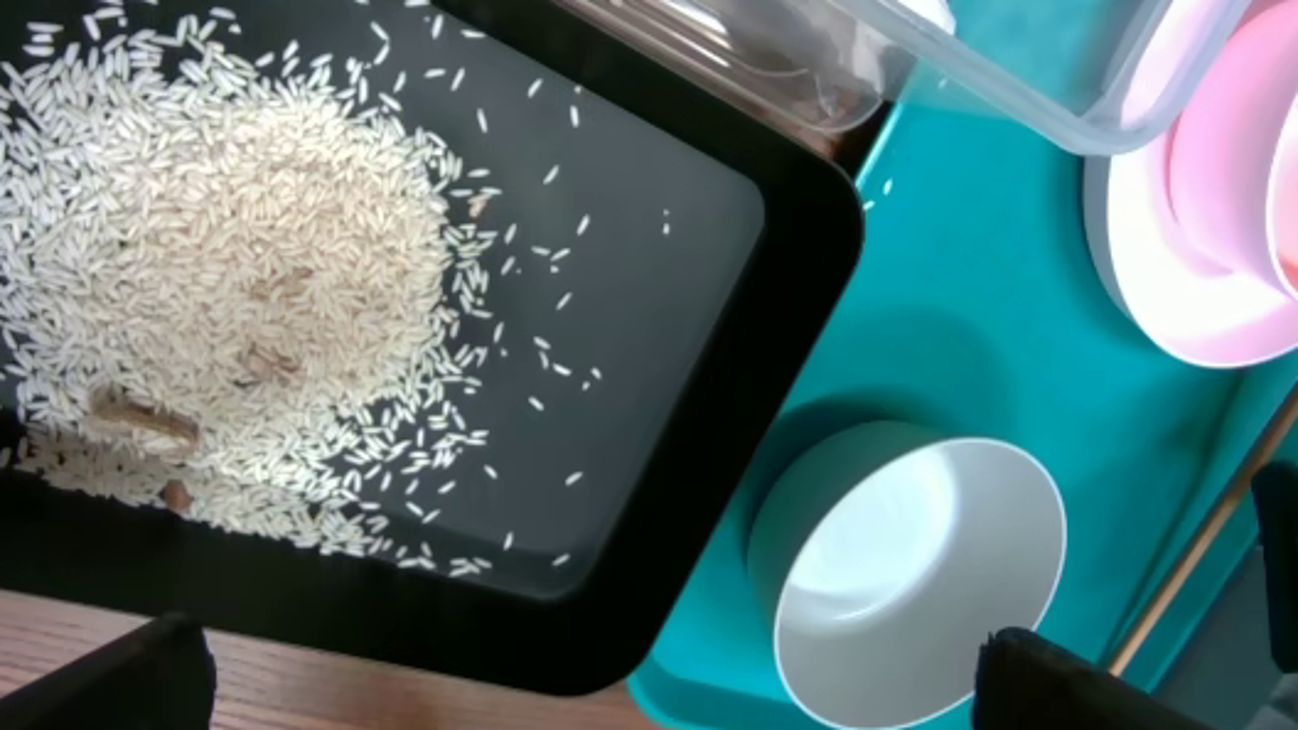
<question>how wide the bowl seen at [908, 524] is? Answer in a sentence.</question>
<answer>In reality, the bowl seen at [908, 524] is 0.118 m wide.</answer>
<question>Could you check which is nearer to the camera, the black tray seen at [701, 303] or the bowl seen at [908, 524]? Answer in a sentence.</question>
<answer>Of the black tray seen at [701, 303] and the bowl seen at [908, 524], the lower depth value goes to the black tray.</answer>
